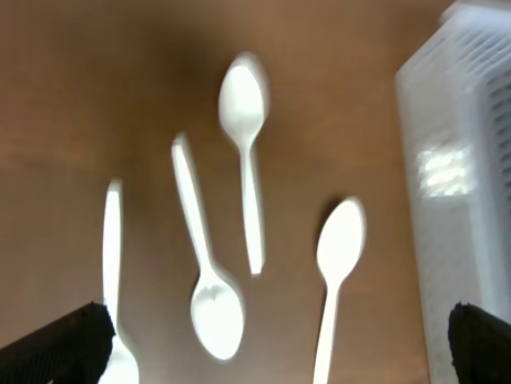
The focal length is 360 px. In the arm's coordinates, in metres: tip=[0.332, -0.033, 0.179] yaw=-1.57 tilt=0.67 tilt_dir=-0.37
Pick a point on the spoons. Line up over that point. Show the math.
Spoons: at (215, 315)
Going straight down, the gripper lands at: (205, 278)
Offset right in the image ≈ 0.009 m
Offset up in the image ≈ -0.027 m
Image right, in the arm's axes = (cos(yaw), sin(yaw)) = (cos(-1.57), sin(-1.57)) = (0.001, -1.000)
Image up, in the arm's axes = (-sin(yaw), cos(yaw)) = (1.000, 0.001)
Move = offset right * image right + offset up * image up = 0.009 * (0.001, -1.000) + (-0.027) * (1.000, 0.001) = (-0.027, -0.009) m
New position = tip + move = (0.332, -0.033) + (-0.027, -0.009) = (0.305, -0.042) m
Length of the move = sqrt((-0.027)^2 + (-0.009)^2) = 0.028 m
Already lined up (within 0.02 m)? 0.028 >= 0.02, so no
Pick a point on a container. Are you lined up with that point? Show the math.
Container: at (496, 162)
Going straight down, the gripper lands at: (205, 278)
Offset right in the image ≈ 0.287 m
Offset up in the image ≈ 0.114 m
Image right, in the arm's axes = (cos(yaw), sin(yaw)) = (cos(-1.57), sin(-1.57)) = (0.001, -1.000)
Image up, in the arm's axes = (-sin(yaw), cos(yaw)) = (1.000, 0.001)
Move = offset right * image right + offset up * image up = 0.287 * (0.001, -1.000) + 0.114 * (1.000, 0.001) = (0.114, -0.287) m
New position = tip + move = (0.332, -0.033) + (0.114, -0.287) = (0.446, -0.320) m
Length of the move = sqrt(0.114^2 + (-0.287)^2) = 0.309 m
Lined up (within 0.02 m)? 0.309 >= 0.02, so no
